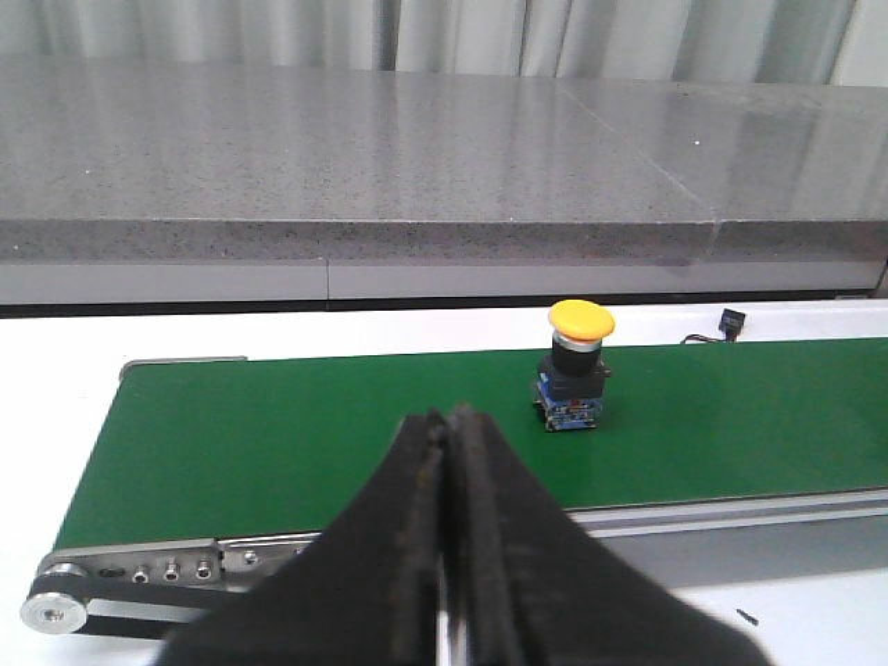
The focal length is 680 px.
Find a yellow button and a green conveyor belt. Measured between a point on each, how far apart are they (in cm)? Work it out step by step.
Yellow button: at (580, 319), depth ≈ 38.9 cm
Green conveyor belt: at (242, 447), depth ≈ 39.0 cm
Difference in the image plane ≈ 20.7 cm
Depth difference = 39.0 - 38.9 = 0.1 cm
Straight-line distance = sqrt(difference in the image plane^2 + depth difference^2) = sqrt(20.7^2 + 0.1^2) = 20.7 cm
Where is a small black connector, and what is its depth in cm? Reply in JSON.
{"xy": [731, 319], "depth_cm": 66.8}
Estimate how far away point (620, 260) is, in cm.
67.8
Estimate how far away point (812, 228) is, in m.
0.681
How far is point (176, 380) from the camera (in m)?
0.438
